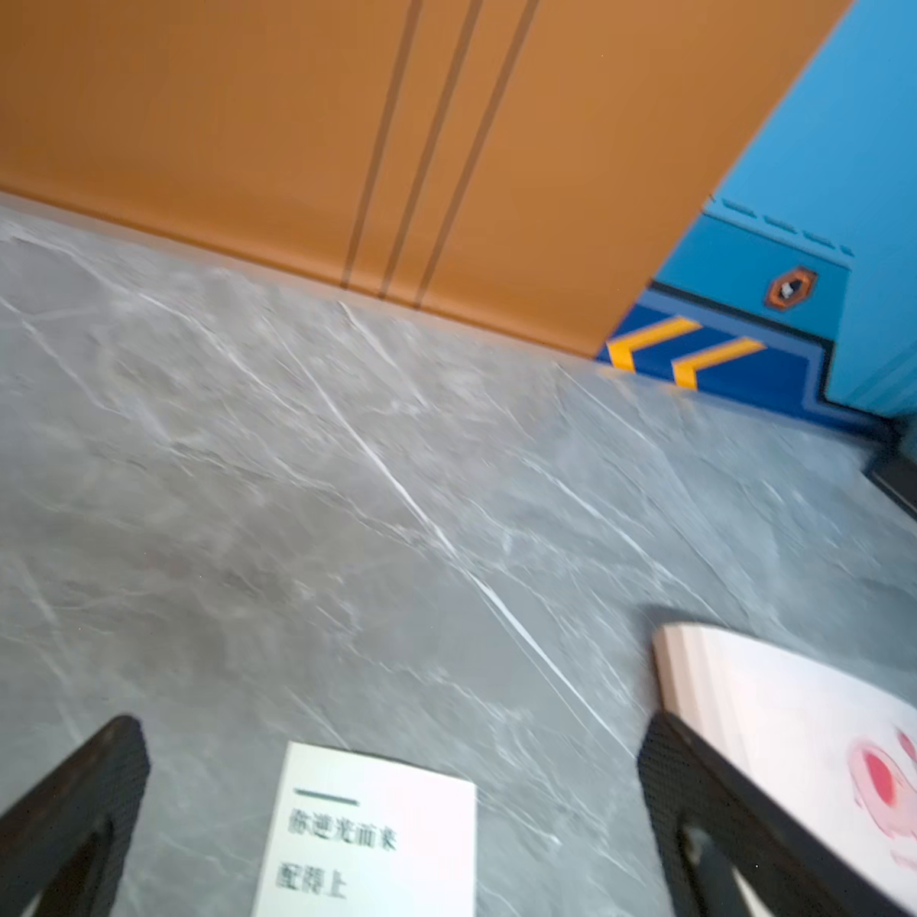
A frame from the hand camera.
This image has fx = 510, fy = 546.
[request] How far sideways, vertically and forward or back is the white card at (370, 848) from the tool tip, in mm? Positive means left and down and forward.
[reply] 12, 154, 62
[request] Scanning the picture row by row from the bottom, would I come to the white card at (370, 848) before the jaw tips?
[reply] yes
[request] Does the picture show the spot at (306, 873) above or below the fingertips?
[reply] below
